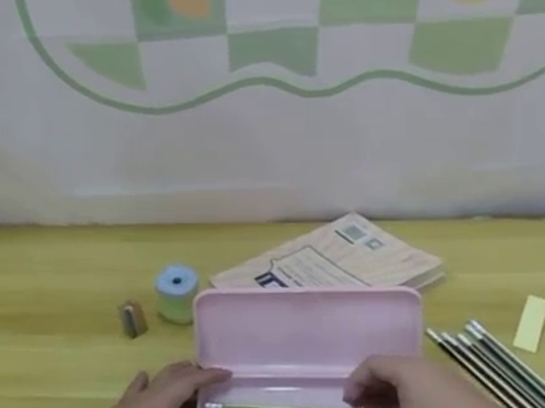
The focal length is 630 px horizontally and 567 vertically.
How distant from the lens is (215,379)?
57.1cm

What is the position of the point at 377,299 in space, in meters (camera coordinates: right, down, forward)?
(0.095, 0.097, 0.591)

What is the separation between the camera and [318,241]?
2.444 feet

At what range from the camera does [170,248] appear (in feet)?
2.537

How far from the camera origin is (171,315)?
2.122ft

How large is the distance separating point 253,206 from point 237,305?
23.6cm

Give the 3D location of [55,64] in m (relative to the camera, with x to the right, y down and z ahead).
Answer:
(-0.213, -0.152, 0.595)

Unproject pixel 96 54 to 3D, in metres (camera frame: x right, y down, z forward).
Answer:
(-0.168, -0.160, 0.588)

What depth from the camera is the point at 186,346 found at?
0.628 m

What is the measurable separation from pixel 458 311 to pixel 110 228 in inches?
16.89

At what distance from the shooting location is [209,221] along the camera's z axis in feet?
2.665

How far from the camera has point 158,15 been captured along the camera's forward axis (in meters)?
0.566

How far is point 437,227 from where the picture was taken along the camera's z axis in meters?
0.780

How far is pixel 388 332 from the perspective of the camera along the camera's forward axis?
584 millimetres
